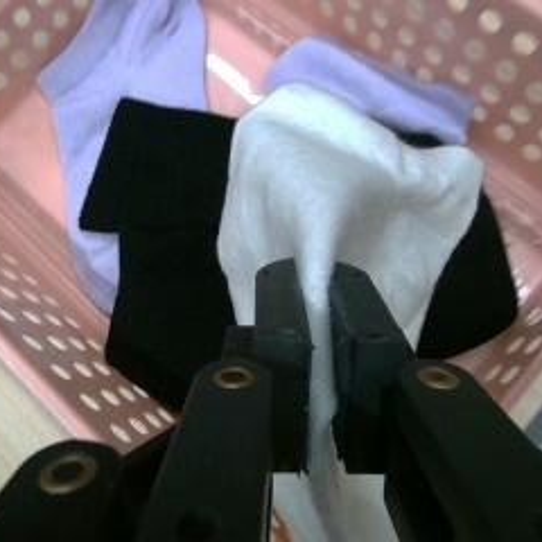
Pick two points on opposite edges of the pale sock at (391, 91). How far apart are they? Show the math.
Physical size ≈ 9.1 cm
Opposite edges: (281, 59), (468, 114)
Apparent size = √((468 − 281)² + (114 − 59)²) = 195 px
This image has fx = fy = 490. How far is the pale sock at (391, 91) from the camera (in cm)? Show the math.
Depth = focal length × physical size ÷ apparent size = 490 × 9.1 ÷ 195 = 22.9 cm
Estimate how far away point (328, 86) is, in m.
0.23
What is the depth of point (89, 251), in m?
0.24
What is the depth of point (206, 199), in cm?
22.3
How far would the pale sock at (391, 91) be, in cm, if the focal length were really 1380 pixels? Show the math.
Depth = focal length × physical size ÷ apparent size = 1380 × 9.1 ÷ 195 = 64.4 cm
